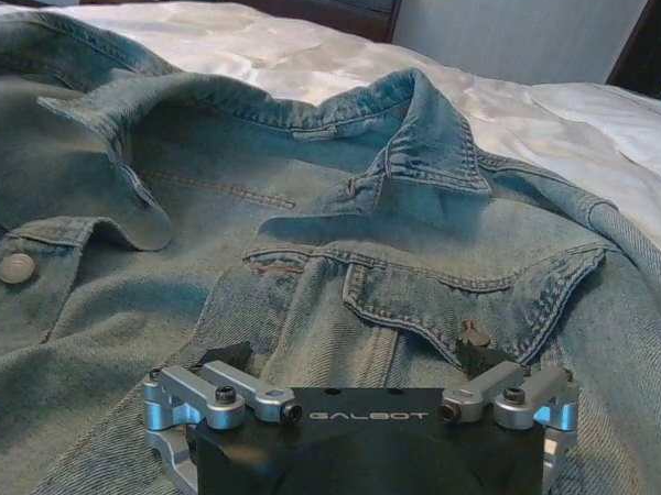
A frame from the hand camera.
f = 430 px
Report the depth value at the point at [443, 53]. Roughly is fine.
125 inches

Please give distance of the point at [443, 53] from the point at [328, 281]. Roughly is fine.
132 inches

How far away does the point at [328, 281] sit from the point where this was shot? Roughly is fine.
10 inches

The point at [457, 124] — depth? Roughly is fine.
13 inches

Range to the point at [480, 267]? Roughly is fine.
11 inches

